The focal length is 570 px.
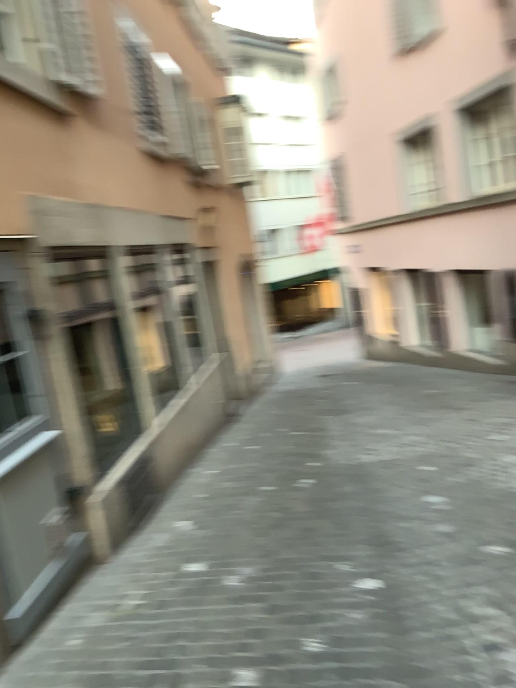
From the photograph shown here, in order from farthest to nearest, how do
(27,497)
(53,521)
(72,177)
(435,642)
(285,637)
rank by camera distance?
(72,177) > (53,521) > (27,497) > (285,637) > (435,642)

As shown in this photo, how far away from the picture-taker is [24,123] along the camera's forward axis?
3.59 meters

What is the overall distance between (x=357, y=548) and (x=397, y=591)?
1.89 feet

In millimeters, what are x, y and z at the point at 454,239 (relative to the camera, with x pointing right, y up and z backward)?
(1556, 820, -4578)

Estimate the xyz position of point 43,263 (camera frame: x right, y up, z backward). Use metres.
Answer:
(-1.32, 0.48, -3.52)

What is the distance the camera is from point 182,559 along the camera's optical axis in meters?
3.68

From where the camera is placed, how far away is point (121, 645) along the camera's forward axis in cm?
276

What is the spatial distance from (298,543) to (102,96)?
3932 mm

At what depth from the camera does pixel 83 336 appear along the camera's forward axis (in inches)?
164

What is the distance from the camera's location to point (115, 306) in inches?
190

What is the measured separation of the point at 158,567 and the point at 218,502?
3.69 feet

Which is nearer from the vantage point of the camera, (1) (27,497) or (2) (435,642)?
(2) (435,642)

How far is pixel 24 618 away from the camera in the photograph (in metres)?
2.89

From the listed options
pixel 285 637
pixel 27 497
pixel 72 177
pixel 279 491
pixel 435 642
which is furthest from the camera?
pixel 279 491

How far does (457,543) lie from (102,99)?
4373 mm

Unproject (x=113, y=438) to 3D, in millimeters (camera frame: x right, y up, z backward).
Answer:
(-1142, -751, -4488)

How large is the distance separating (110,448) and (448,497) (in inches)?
99.2

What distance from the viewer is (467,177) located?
357cm

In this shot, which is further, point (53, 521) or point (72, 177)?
point (72, 177)

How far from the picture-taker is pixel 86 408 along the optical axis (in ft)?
13.3

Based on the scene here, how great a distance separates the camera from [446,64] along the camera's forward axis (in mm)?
3717

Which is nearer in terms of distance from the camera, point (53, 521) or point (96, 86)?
point (53, 521)

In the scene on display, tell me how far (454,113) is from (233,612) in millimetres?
3160
